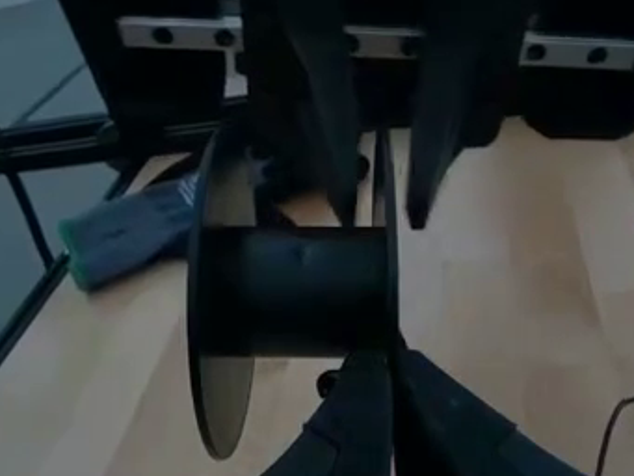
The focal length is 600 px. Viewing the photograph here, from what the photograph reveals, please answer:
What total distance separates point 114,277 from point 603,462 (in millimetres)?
341

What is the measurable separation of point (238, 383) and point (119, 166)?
0.53 m

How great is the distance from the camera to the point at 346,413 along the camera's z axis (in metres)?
0.08

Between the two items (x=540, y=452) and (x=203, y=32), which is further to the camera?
(x=203, y=32)

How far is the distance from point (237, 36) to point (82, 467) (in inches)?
9.68

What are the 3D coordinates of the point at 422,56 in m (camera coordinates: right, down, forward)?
(0.029, -0.049, 0.166)

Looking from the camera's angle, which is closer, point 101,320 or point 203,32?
point 203,32

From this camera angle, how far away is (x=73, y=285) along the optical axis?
45.7 cm

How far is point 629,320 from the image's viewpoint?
0.32 m

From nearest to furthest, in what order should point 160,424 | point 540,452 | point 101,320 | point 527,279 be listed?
point 540,452 → point 160,424 → point 527,279 → point 101,320

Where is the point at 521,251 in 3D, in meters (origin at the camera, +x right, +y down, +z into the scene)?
(0.130, 0.009, 0.380)

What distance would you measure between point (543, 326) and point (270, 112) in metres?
0.21

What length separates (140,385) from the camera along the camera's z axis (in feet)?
1.17

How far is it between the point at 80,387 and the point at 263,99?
0.26m

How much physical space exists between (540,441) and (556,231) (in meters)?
0.16

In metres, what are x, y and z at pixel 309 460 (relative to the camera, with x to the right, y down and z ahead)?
(-0.001, 0.024, 0.064)

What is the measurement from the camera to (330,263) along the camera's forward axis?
11.9cm

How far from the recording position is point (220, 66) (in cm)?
21.3

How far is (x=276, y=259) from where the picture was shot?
0.391 feet

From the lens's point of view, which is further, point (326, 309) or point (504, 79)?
point (504, 79)

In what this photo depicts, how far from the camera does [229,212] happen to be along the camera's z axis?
13.2 centimetres

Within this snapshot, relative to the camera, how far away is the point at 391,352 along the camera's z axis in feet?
0.35

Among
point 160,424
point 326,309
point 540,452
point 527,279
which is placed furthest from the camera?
point 527,279
